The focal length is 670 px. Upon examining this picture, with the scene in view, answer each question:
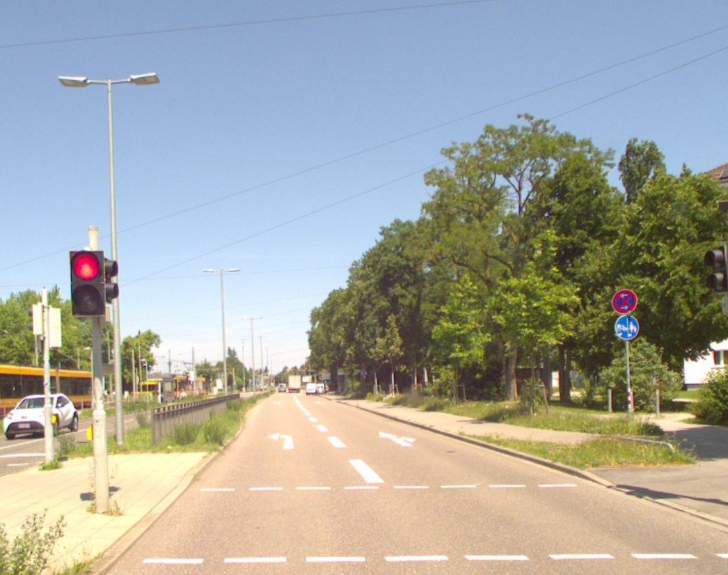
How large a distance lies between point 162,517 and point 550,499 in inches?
193

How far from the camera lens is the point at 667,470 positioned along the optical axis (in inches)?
425

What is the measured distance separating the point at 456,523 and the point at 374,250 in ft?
187

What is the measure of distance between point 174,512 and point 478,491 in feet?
13.7

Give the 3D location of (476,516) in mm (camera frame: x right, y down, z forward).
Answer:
(1197, 2498, 7397)

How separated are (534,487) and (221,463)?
5.90 meters

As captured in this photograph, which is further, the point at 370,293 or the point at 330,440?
the point at 370,293

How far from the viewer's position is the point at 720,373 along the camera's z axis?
768 inches

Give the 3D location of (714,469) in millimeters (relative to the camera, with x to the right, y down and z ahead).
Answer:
(5165, 2736, 10639)

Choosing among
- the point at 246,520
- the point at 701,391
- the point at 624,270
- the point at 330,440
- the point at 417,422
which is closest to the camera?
the point at 246,520

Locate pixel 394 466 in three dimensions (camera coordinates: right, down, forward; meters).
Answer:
(0.50, 3.21, 12.05)

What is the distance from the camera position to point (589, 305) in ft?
112

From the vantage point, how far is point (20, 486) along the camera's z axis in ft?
29.9

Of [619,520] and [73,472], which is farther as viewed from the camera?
[73,472]

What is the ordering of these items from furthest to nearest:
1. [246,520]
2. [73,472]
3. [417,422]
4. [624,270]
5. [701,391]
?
[624,270] → [417,422] → [701,391] → [73,472] → [246,520]

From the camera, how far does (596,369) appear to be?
107 ft

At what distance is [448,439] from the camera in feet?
58.9

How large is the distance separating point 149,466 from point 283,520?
512 cm

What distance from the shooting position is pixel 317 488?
370 inches

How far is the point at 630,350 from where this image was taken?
92.7ft

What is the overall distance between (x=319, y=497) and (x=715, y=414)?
47.8 ft

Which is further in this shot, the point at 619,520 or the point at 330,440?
the point at 330,440

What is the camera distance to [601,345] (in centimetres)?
3201
